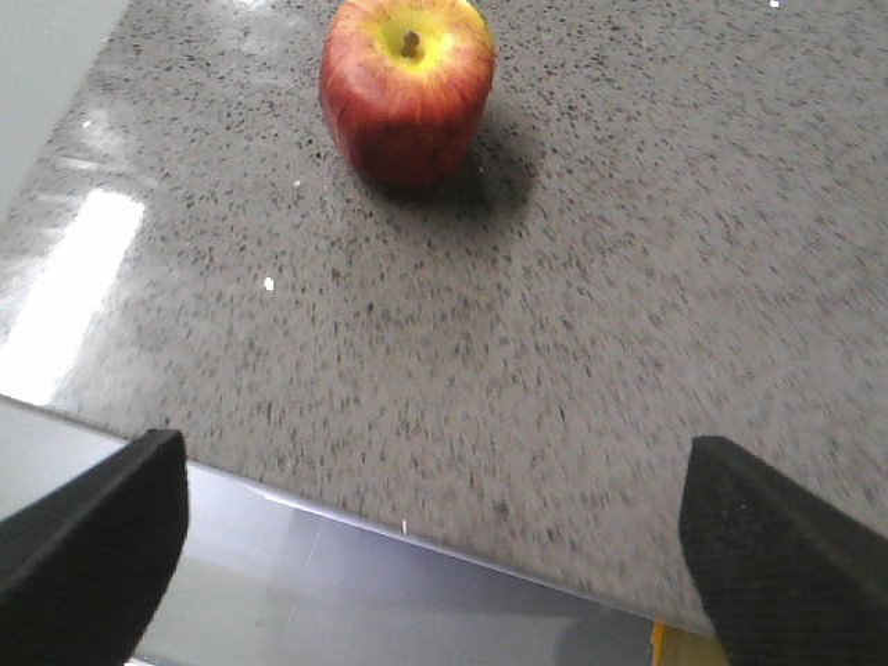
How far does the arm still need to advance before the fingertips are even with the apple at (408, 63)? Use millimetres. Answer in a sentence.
Ignoring sideways offset, the apple at (408, 63) is ahead of the fingertips along the gripper's axis by 149 mm.

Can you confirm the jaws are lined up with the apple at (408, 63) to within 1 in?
No

